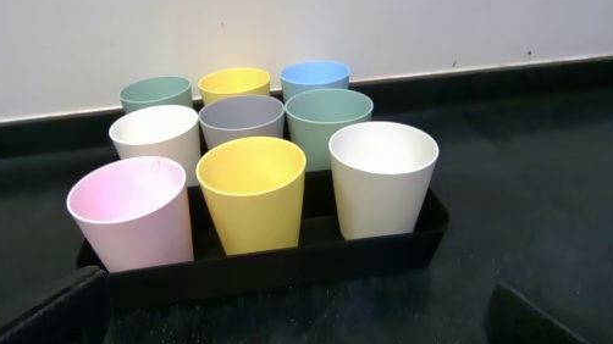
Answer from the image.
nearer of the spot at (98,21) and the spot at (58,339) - The spot at (58,339).
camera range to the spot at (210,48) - 47.1 cm.
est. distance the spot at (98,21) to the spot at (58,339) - 45.9 cm.
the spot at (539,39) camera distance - 52.8 cm.
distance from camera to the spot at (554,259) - 31.1 cm.
